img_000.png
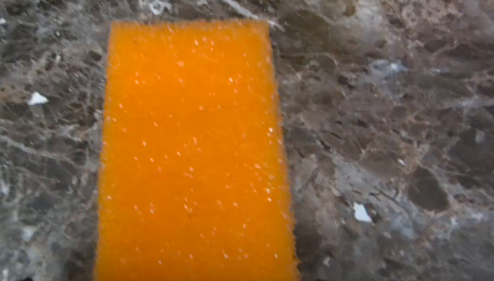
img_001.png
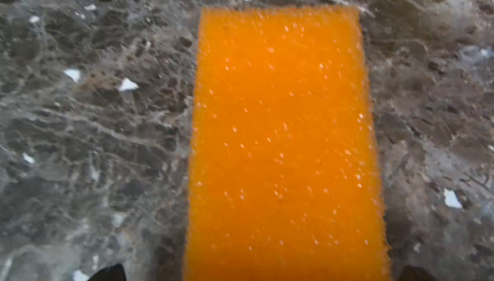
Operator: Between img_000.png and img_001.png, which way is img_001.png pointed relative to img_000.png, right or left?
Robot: Left
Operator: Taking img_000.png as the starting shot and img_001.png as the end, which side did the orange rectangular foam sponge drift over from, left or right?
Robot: Left
